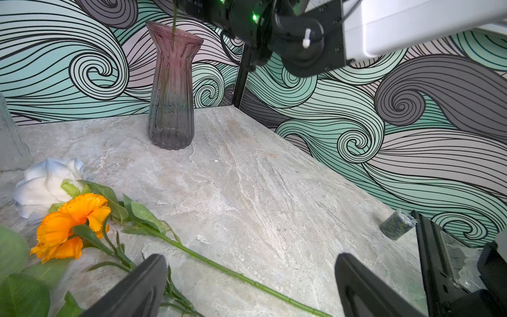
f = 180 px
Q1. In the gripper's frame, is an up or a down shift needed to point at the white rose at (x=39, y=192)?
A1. Down.

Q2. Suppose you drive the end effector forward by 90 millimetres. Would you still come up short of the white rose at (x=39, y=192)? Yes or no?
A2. Yes.

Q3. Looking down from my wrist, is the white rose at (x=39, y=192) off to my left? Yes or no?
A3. Yes.

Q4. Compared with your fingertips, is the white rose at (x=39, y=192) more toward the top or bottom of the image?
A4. Top.

